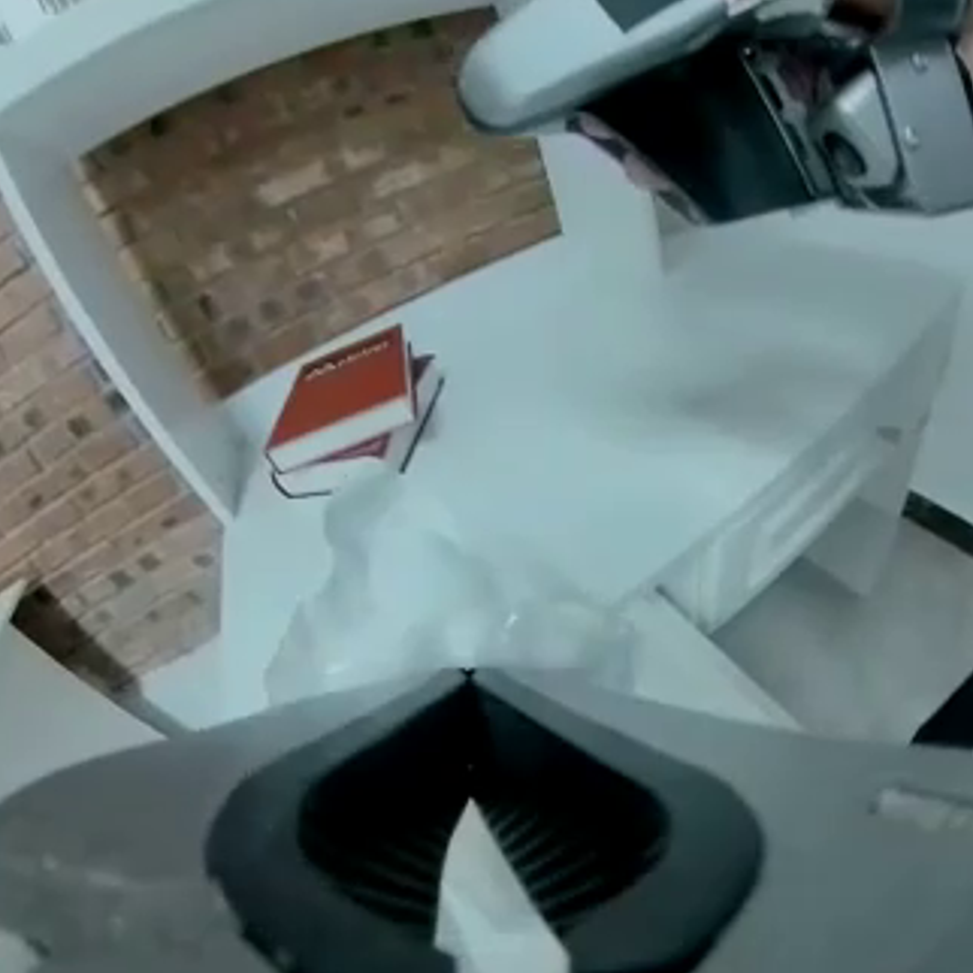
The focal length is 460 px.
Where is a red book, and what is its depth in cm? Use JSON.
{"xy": [352, 397], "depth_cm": 46.9}
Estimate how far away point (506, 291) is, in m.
0.736
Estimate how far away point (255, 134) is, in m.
0.569
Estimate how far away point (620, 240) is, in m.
0.658
